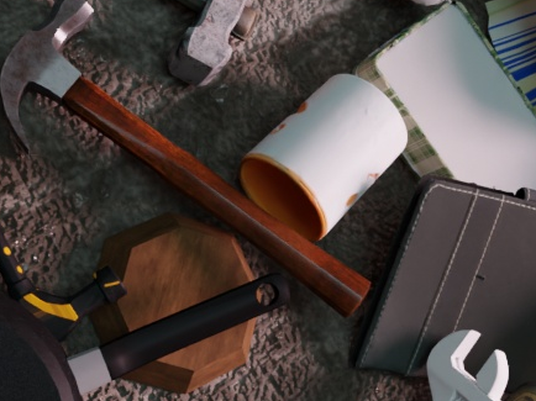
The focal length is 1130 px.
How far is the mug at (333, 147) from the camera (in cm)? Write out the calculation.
Opposite edges: (267, 213), (386, 94)
Real size ≈ 12.6 cm
Size in the image = √((386 - 267)² + (213 - 94)²) = 168 px
Distance = focal length · real size / size in the image = 1130 · 12.6 / 168 = 84.8 cm
